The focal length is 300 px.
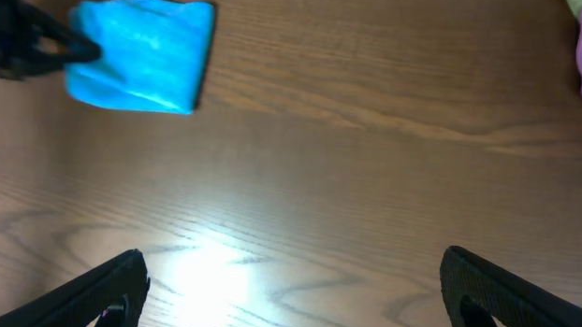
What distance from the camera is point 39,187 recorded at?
41.3 cm

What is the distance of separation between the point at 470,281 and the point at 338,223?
0.963 feet

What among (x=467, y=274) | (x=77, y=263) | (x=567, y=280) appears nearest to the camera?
(x=467, y=274)

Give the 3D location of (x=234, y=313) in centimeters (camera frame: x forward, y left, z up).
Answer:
(38.3, 7.2, -19.0)

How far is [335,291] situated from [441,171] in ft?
0.631

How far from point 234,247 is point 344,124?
206mm

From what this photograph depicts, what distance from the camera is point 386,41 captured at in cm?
36.7

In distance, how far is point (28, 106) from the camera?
416mm

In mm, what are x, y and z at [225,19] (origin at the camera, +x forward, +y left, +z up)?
(388, 85, 186)

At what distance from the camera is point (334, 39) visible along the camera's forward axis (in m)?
0.373

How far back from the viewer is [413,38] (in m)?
0.364

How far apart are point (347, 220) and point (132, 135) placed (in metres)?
0.300

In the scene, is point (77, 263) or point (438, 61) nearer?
point (438, 61)

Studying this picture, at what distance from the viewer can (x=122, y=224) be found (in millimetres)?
400

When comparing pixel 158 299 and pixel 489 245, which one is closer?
pixel 489 245

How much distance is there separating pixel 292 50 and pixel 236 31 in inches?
3.06

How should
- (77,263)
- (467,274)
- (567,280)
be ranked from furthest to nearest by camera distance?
(77,263), (567,280), (467,274)

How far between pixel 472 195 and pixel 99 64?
1.569 feet

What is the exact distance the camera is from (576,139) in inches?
13.56

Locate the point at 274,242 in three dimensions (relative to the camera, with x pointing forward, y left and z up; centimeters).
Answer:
(37.9, 2.0, -9.8)

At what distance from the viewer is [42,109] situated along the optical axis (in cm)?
41.3

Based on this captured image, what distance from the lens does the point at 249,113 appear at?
38.3 cm
